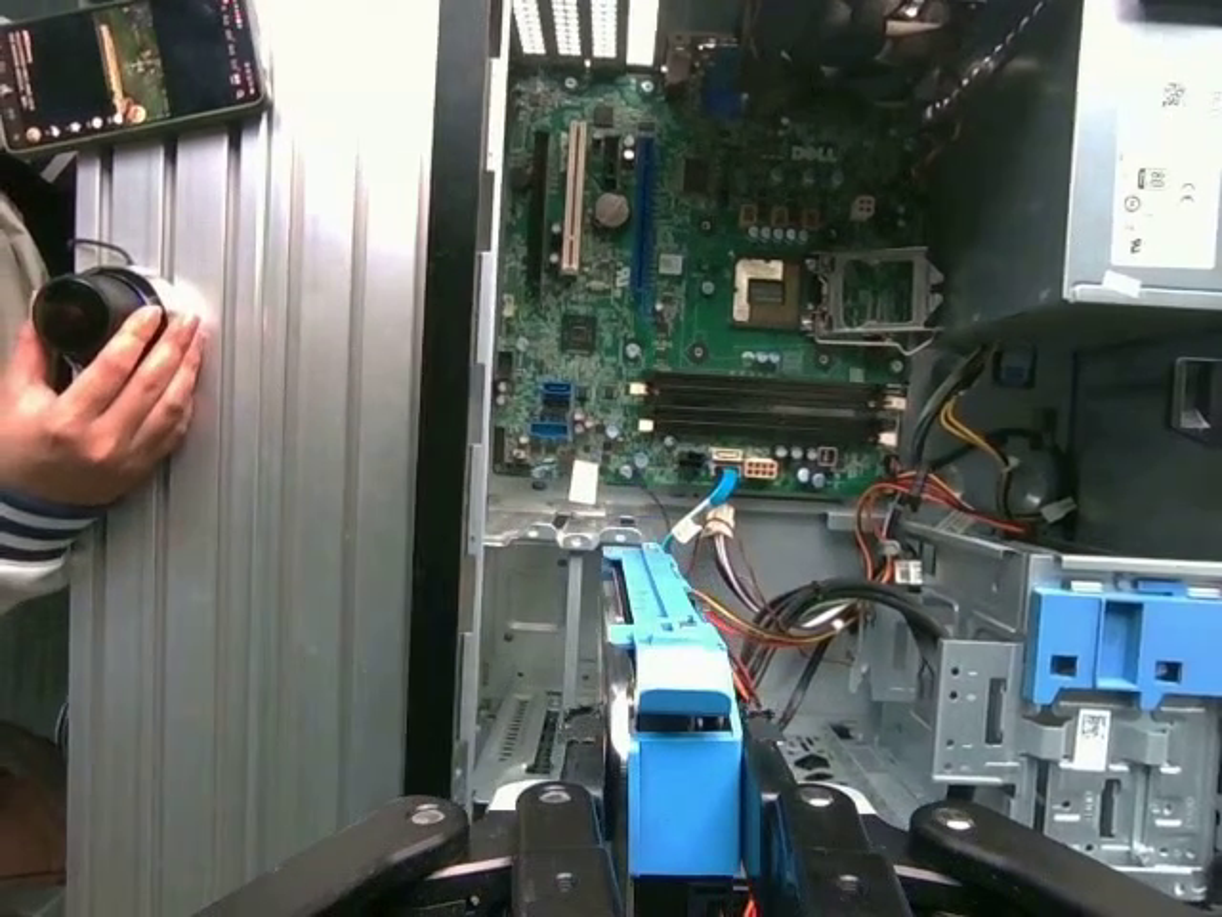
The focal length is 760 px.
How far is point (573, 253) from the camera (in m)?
0.447
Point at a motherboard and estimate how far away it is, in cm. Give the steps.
Position in the image: (718, 281)
Endpoints: (710, 481), (727, 49)
Apparent size = √((727 - 710)² + (481 - 49)²) = 432 px
Real size ≈ 24.7 cm
Depth = focal length × real size / apparent size = 760 × 24.7 / 432 = 43.5 cm
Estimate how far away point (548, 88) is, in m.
0.452
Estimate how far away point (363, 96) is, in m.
0.466
